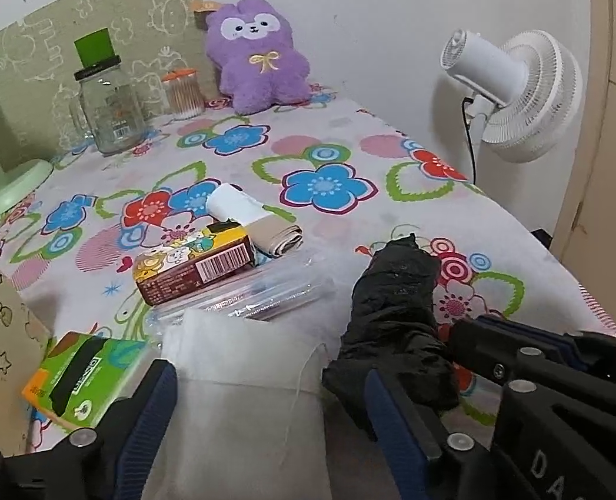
Which has more distance from the camera: the purple plush toy at x=259, y=57 or the white cloth pouch at x=242, y=422?
The purple plush toy

Which has more distance from the camera: the spot at pixel x=34, y=238 or the snack box at x=195, y=269?
The spot at pixel x=34, y=238

Which has more distance from the camera: the flowered tablecloth at x=324, y=186 or the green tissue pack at x=83, y=380?
The flowered tablecloth

